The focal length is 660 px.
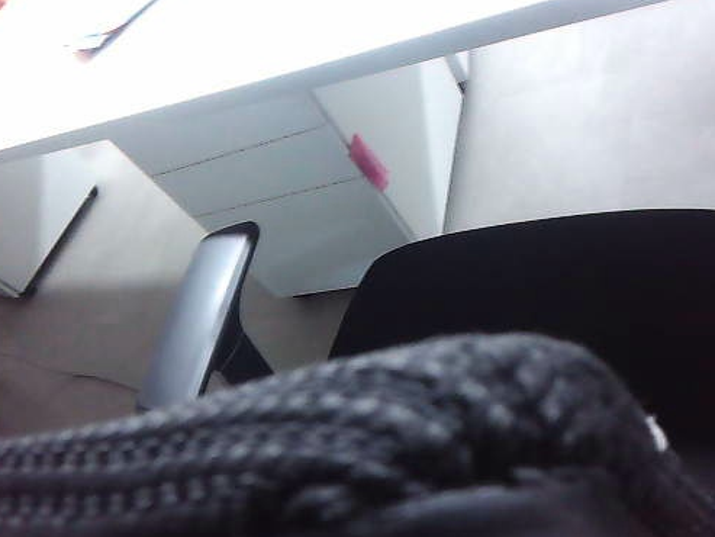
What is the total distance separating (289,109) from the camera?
1108 mm

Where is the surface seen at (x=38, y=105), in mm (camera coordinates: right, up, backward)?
(-458, 234, -944)

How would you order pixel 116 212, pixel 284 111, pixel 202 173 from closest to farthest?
1. pixel 284 111
2. pixel 202 173
3. pixel 116 212

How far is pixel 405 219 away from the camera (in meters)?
1.349

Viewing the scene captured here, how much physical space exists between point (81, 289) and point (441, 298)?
2.061 metres

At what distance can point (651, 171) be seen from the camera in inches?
56.71

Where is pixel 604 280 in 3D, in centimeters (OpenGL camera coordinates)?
(24.6, -1.3, -66.9)

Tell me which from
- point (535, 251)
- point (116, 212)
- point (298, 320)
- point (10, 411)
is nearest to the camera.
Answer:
point (535, 251)

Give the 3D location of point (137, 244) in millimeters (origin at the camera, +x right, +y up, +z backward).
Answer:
(-832, 90, -2471)

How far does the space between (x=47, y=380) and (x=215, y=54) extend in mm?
1882

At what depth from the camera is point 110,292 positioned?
93.23 inches

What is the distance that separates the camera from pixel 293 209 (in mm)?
1348

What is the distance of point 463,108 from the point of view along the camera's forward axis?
6.098ft

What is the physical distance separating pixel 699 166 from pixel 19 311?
243.5cm

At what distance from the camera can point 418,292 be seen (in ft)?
2.556

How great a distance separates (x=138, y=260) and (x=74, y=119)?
1633mm

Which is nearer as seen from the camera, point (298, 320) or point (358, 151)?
point (358, 151)

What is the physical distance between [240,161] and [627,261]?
2.624 feet

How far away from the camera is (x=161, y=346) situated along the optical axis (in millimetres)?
690

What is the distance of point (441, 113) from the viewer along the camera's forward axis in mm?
1638

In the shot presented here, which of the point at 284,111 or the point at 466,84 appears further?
the point at 466,84

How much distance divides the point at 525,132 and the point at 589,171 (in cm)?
22.7

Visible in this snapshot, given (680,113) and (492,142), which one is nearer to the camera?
(680,113)
